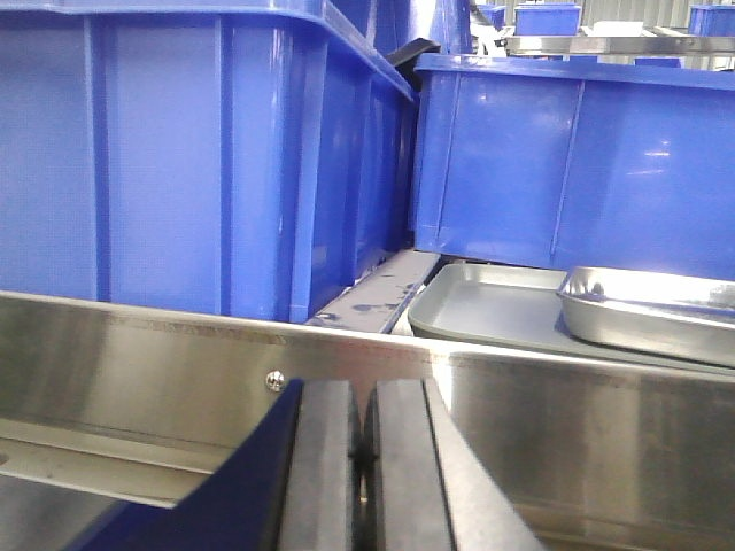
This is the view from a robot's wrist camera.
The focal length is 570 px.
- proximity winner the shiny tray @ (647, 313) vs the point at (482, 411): The point at (482, 411).
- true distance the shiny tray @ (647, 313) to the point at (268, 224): 214 mm.
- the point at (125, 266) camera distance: 319 mm.
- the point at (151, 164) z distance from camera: 301 mm.
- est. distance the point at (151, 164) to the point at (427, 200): 291 mm.
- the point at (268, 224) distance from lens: 299 mm.
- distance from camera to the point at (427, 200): 533 mm.
